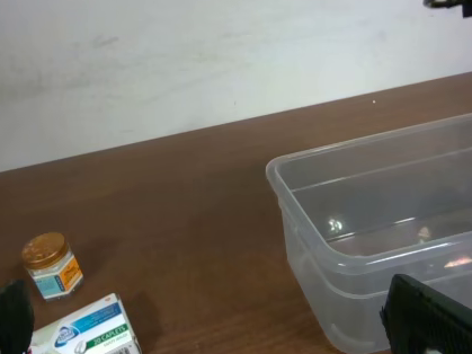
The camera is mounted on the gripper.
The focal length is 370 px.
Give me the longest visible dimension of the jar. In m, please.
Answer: 0.058 m
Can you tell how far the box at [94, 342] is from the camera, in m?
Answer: 0.254 m
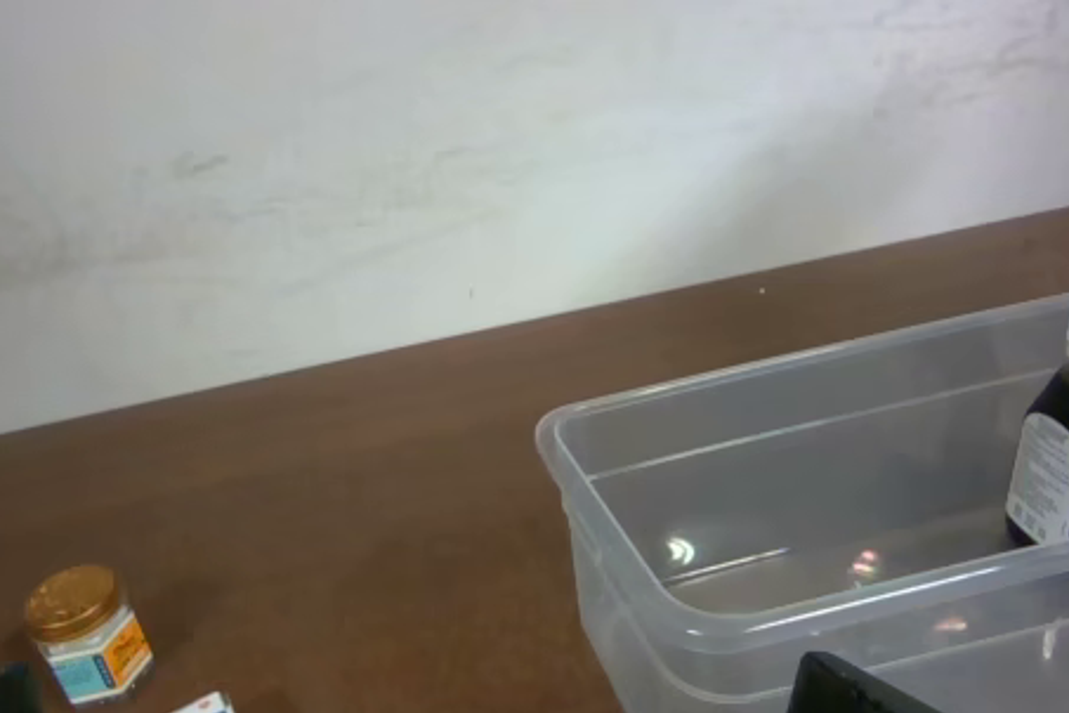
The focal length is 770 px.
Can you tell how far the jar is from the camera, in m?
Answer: 0.314 m
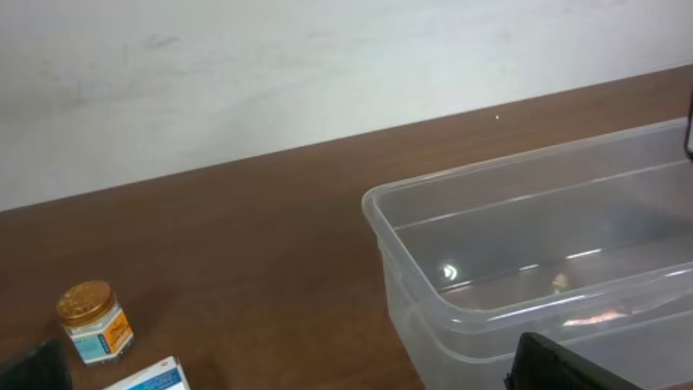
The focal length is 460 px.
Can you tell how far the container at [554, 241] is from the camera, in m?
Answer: 0.345 m
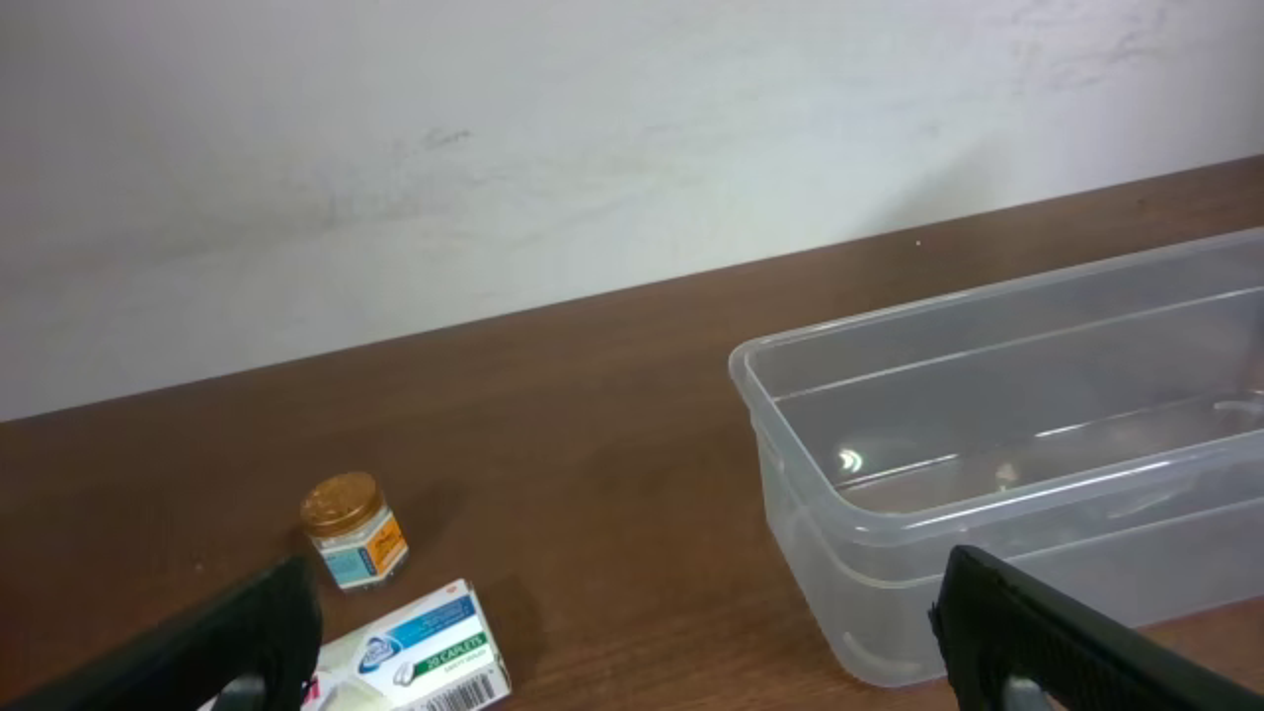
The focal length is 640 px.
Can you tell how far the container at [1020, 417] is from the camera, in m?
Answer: 0.348 m
